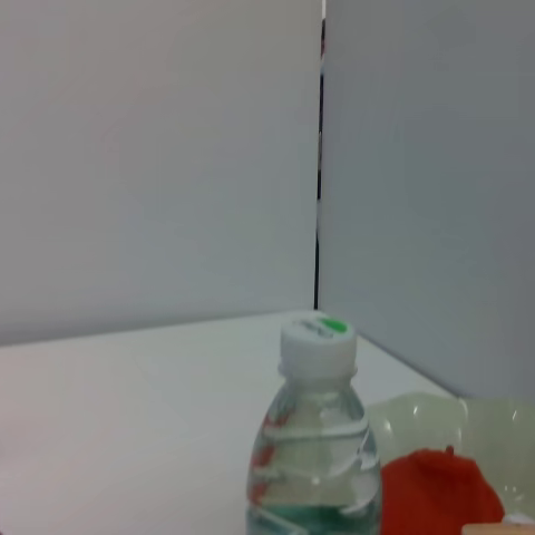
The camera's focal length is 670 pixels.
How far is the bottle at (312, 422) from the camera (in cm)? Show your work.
Real size ≈ 4.7 cm
Edges: (262, 422), (369, 422)
Size in the image = 369 - 262 = 107 px
Distance from the camera = focal length × real size / size in the image = 670 × 4.7 / 107 = 29.4 cm
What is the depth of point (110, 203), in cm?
74.3
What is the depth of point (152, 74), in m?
0.73
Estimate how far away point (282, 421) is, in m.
0.29
